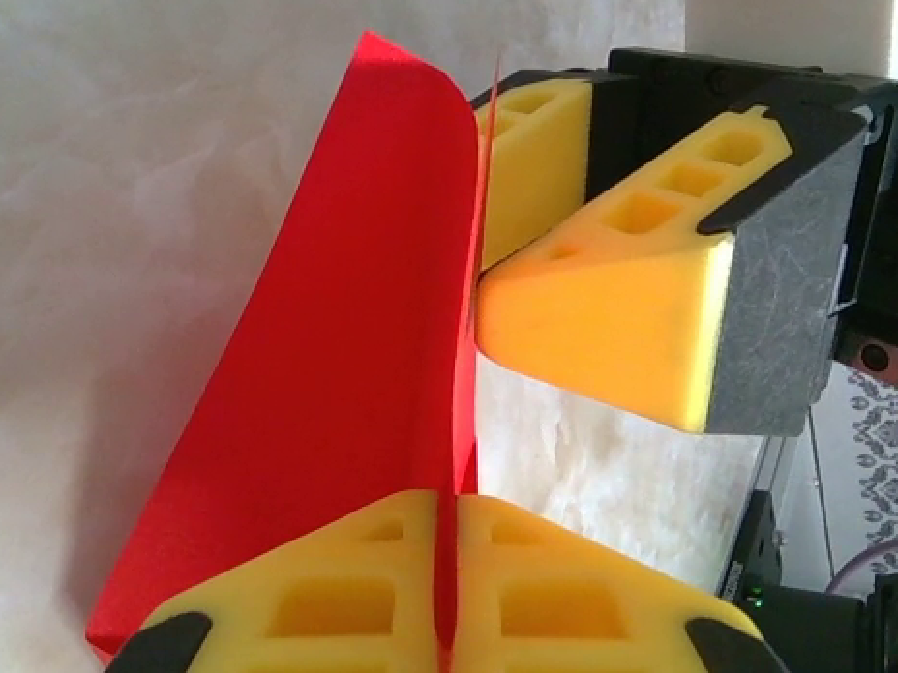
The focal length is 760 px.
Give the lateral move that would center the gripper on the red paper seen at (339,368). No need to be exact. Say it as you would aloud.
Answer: left two centimetres
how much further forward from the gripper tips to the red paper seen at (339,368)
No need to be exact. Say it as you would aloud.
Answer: five centimetres
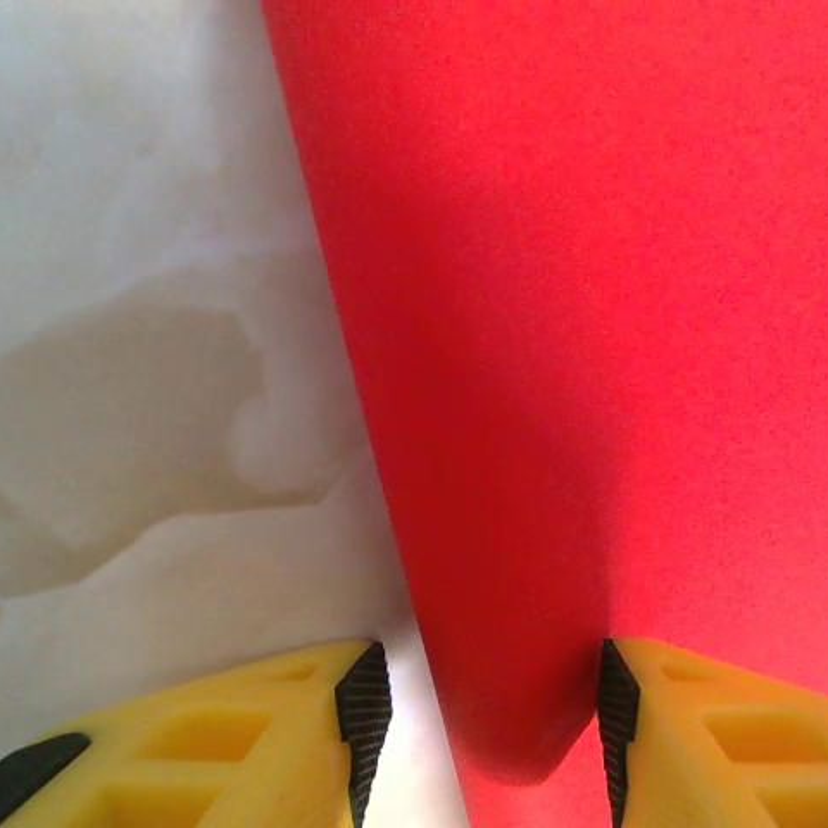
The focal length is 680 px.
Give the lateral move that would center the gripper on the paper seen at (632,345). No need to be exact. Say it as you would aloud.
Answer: right two centimetres
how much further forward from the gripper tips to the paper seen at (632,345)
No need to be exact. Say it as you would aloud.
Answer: two centimetres
